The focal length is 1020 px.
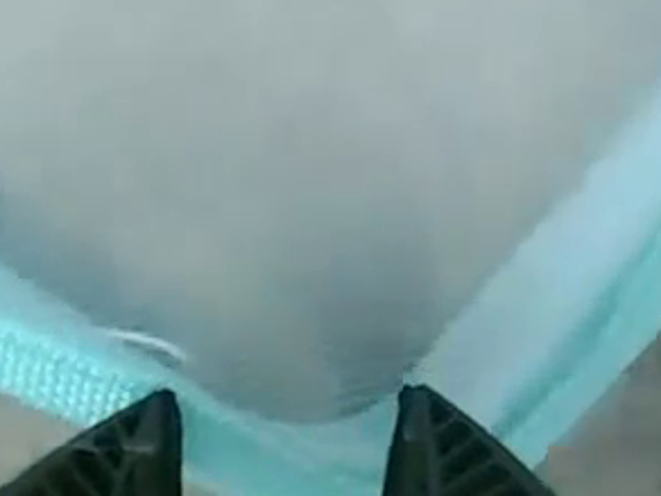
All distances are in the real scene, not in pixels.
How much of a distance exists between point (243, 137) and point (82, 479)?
0.044 metres

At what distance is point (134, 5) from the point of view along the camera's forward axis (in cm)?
11.8

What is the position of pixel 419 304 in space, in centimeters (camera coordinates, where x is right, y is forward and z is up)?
(1.2, 13.3, -0.7)

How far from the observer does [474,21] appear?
0.404 feet

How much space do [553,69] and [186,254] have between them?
0.051 m

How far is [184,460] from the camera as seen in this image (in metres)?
0.128

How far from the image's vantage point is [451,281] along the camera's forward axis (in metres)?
0.133

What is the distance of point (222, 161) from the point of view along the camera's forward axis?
0.408ft

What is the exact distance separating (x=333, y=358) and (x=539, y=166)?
0.036m

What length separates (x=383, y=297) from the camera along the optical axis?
132 mm

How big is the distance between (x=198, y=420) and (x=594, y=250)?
0.054 metres

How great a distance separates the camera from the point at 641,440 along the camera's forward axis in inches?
5.57

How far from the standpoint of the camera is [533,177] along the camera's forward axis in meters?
0.130

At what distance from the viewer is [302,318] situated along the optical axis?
5.19 inches

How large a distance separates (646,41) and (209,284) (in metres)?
0.062

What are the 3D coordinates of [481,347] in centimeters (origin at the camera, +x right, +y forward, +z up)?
(1.9, 13.3, -1.3)

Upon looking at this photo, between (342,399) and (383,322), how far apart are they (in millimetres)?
12

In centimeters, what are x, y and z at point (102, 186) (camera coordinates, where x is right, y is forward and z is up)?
(-2.8, 12.4, 0.8)
